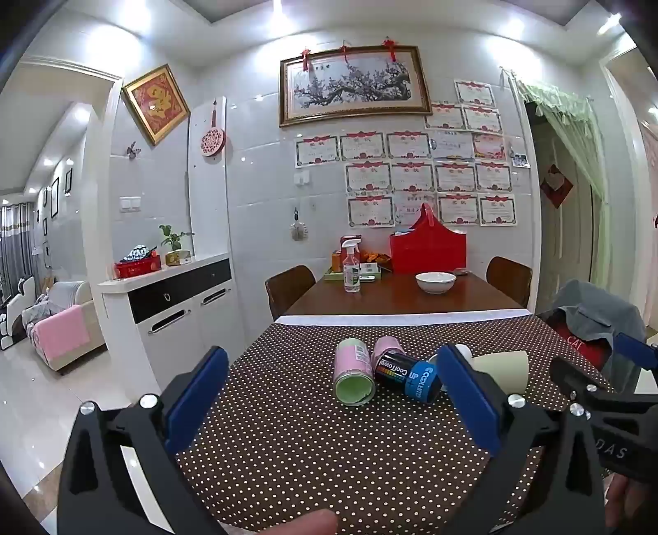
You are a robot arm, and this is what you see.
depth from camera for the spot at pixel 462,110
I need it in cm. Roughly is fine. Maybe 120 centimeters.
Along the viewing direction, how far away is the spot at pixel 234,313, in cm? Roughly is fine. Somewhere near 172 centimeters.
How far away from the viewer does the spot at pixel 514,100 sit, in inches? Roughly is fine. It's about 42 inches away.
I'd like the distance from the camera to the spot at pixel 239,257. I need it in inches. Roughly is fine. Depth: 68 inches.
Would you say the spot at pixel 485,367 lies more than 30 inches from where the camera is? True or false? false
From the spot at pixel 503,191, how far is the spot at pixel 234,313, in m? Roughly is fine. 2.02 meters or so.
